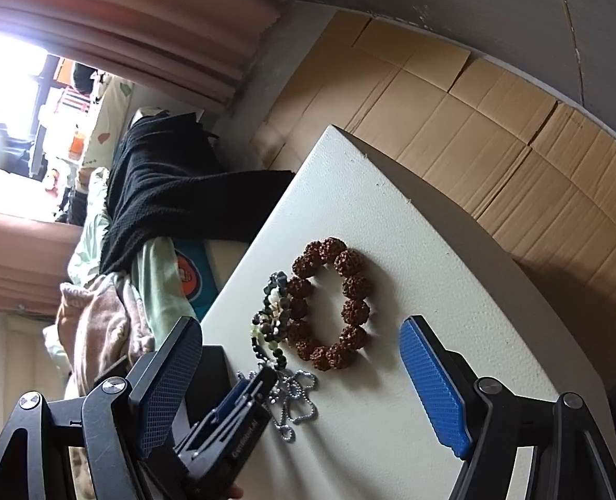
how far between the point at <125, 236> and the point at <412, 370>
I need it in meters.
0.776 metres
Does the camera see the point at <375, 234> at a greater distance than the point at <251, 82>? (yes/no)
no
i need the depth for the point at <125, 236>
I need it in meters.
0.703 metres
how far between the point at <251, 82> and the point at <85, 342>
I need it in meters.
1.306 metres
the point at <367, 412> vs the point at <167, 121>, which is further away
the point at <167, 121>
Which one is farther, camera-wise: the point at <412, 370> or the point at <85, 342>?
the point at <85, 342>
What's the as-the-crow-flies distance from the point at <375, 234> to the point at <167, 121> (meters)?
1.121 metres
